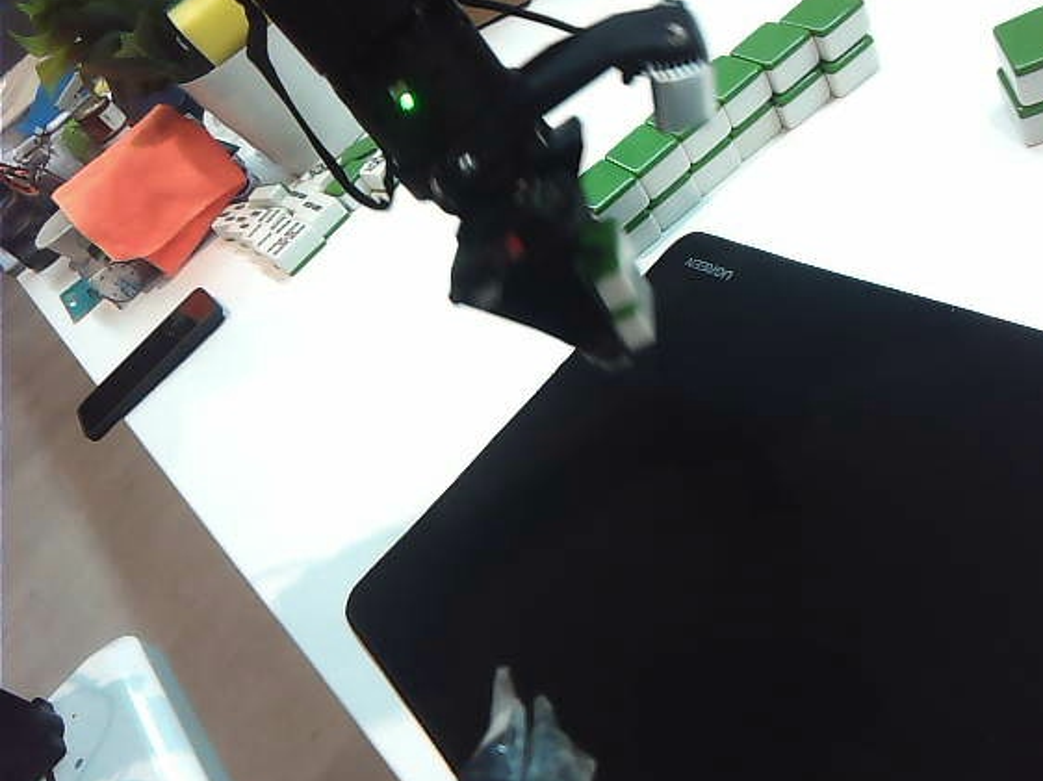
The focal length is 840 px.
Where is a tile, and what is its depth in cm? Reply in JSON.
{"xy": [626, 297], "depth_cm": 35.1}
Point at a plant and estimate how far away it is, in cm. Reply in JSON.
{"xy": [104, 17], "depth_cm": 74.9}
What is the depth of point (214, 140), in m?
0.895
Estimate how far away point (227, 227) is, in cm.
84.8
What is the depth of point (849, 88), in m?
0.511
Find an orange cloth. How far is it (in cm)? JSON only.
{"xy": [147, 190], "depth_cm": 84.6}
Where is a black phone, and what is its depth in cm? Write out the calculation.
Position in the image: (151, 364)
Endpoints: (82, 430), (215, 300)
Size in the image = sqrt((215 - 82)**2 + (430 - 300)**2) = 186 px
Real size ~ 15.7 cm
Distance = focal length * real size / size in the image = 840 * 15.7 / 186 = 70.9 cm
